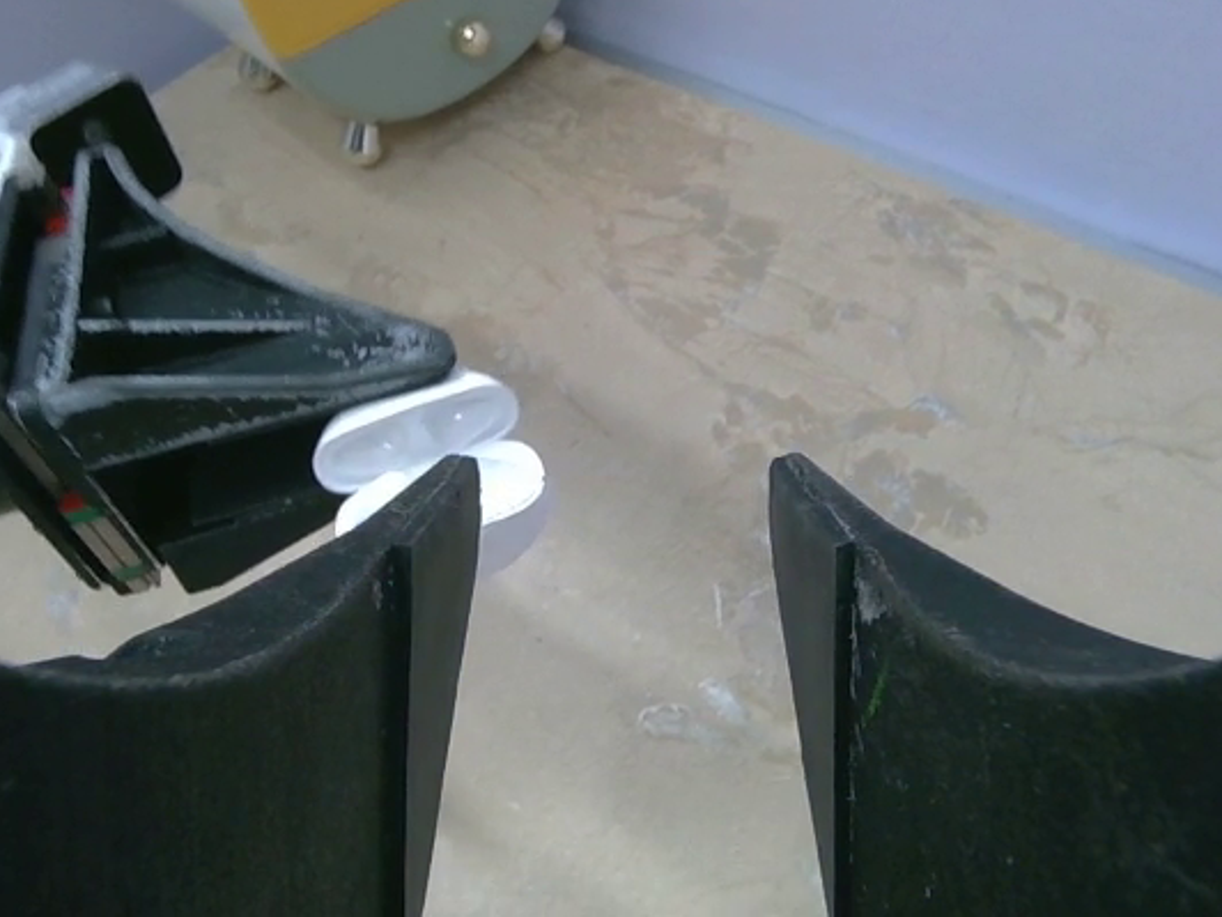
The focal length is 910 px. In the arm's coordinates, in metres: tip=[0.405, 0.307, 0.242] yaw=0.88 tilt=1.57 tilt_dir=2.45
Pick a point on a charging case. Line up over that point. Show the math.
Charging case: at (382, 444)
Spot straight below the gripper: (681, 815)
Gap right in the picture ≈ -0.057 m
Gap up in the picture ≈ 0.032 m
Picture right, in the arm's axes = (cos(yaw), sin(yaw)) = (cos(0.88), sin(0.88)) = (0.637, 0.771)
Picture up, in the arm's axes = (-sin(yaw), cos(yaw)) = (-0.771, 0.637)
Move = gap right × picture right + gap up × picture up = -0.057 × (0.637, 0.771) + 0.032 × (-0.771, 0.637) = (-0.061, -0.024) m
Target = tip + move = (0.405, 0.307) + (-0.061, -0.024) = (0.344, 0.283) m
Distance to move = √((-0.061)² + (-0.024)²) = 0.066 m
Already lined up (within 0.02 m)? 0.066 ≥ 0.02, so no
